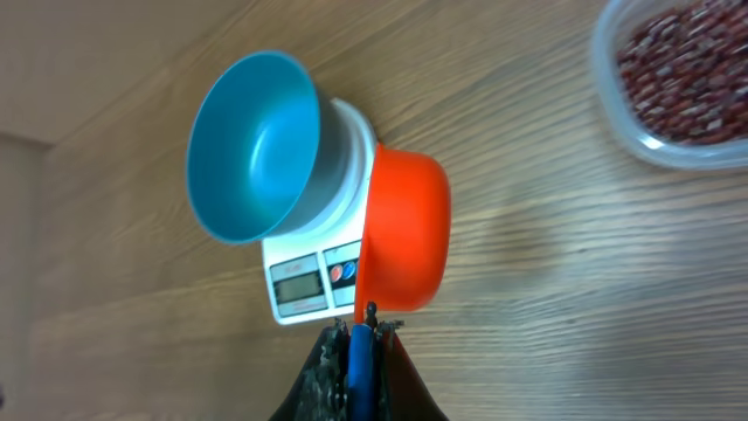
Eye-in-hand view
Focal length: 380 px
(1) Find the orange scoop at x=409, y=205 in the image. Is the blue bowl at x=265, y=152 to the right or left of it?
Solution: left
(2) In the image, to move the scale at x=310, y=256 to the blue bowl at x=265, y=152, is the direction down or up?
Solution: up
(3) From the scale at x=310, y=256, in which camera directions and by how much does the orange scoop at x=409, y=205 lie? Left/right, up/down, forward/back please.
Solution: 0.072 meters right, 0.049 meters up and 0.256 meters back
(4) The orange scoop at x=409, y=205 stays put while the blue bowl at x=265, y=152 is moved to it. Is that move closer to the camera or farther from the camera?
Solution: closer
